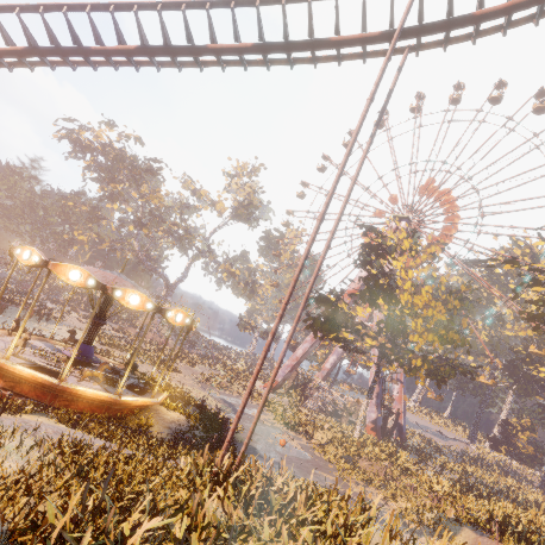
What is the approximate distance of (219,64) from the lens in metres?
16.2

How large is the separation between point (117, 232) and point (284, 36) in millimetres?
75529

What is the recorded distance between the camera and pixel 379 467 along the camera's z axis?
25164 millimetres

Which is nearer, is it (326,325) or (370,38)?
(370,38)

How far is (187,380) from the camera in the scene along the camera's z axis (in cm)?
3135

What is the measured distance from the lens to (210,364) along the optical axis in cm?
4467

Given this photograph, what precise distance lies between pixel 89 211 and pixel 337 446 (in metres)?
49.6

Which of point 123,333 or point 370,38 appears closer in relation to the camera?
point 370,38

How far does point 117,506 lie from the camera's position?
6295 millimetres

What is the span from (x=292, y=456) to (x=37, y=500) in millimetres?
19023

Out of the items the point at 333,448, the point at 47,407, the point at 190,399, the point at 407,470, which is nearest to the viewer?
the point at 47,407

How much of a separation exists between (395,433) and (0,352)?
42.6 m

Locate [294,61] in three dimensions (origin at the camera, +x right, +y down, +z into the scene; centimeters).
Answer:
(88, -804, 1554)

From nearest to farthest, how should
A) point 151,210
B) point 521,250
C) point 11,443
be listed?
point 11,443, point 151,210, point 521,250

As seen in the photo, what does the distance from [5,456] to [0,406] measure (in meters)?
6.64

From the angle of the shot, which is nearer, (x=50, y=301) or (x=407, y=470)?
(x=407, y=470)

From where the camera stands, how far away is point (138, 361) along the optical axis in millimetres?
30340

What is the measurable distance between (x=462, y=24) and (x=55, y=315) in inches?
1483

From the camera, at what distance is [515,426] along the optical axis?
47365mm

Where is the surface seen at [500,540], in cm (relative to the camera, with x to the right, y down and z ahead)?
(1003, 1182, 1537)

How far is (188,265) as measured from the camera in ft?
230

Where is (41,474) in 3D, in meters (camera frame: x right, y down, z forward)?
(-3.97, 3.49, 6.35)

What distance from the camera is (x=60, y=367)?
14858 millimetres
